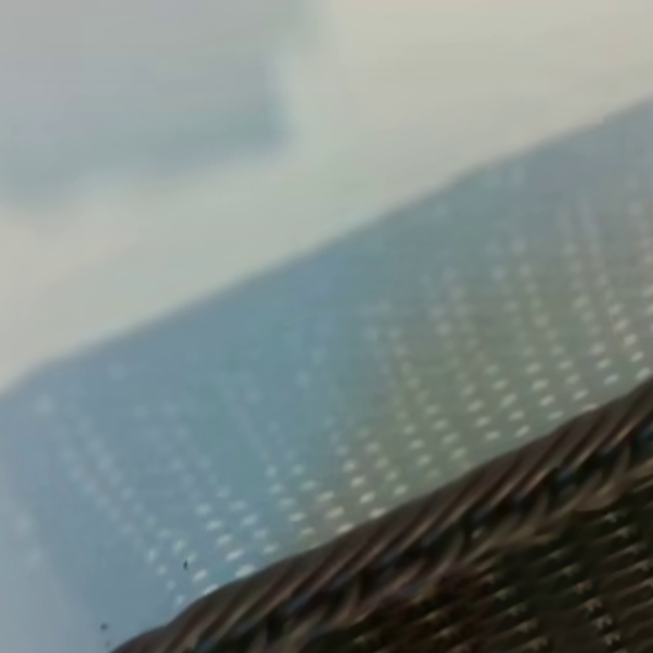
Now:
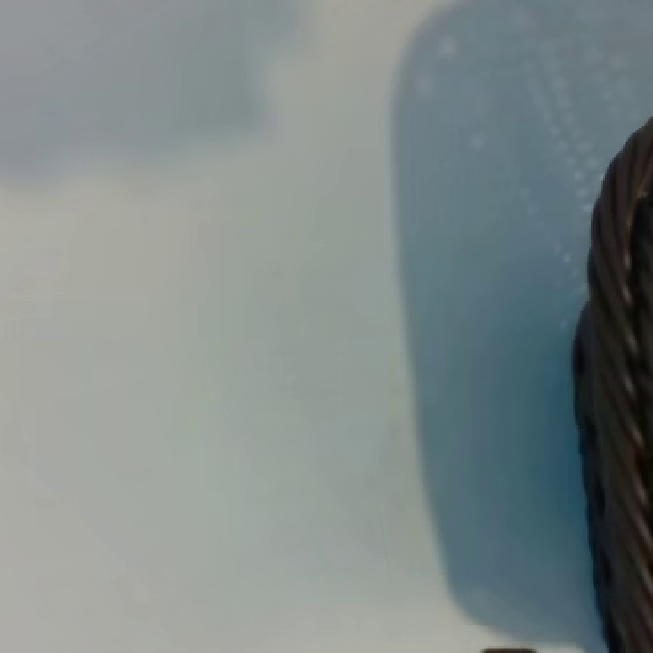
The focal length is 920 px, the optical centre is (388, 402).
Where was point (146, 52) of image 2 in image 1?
out of view
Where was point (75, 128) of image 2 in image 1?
out of view
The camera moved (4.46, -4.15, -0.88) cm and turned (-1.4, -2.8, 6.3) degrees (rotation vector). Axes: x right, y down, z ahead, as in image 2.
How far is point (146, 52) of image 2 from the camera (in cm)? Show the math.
Match in image 1: out of view, so can't triangulate
Depth ≈ 32.3 cm
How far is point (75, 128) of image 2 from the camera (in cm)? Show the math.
Match in image 1: out of view, so can't triangulate
Depth ≈ 31.6 cm
